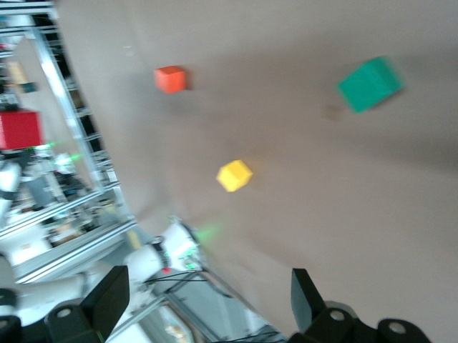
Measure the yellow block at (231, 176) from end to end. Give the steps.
Physical size ≈ 7.5 cm
Edges: (222, 185), (245, 166)
Size in pixels = √((245 - 222)² + (185 - 166)²) = 30 px
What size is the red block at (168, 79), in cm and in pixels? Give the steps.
Physical size ≈ 7.9 cm
Edges: (155, 80), (185, 78)
Size in pixels = √((185 - 155)² + (80 - 78)²) = 30 px
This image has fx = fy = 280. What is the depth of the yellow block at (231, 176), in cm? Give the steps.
Depth = focal length · physical size / size in pixels = 280 · 7.5 / 30 = 70.0 cm
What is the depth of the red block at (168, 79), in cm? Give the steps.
Depth = focal length · physical size / size in pixels = 280 · 7.9 / 30 = 73.7 cm
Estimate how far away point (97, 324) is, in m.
0.12
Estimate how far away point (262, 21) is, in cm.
47.4
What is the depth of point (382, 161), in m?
0.42
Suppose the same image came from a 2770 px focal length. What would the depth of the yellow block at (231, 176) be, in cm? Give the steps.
Depth = focal length · physical size / size in pixels = 2770 · 7.5 / 30 = 692.5 cm
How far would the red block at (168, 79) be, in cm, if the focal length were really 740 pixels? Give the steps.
Depth = focal length · physical size / size in pixels = 740 · 7.9 / 30 = 194.9 cm
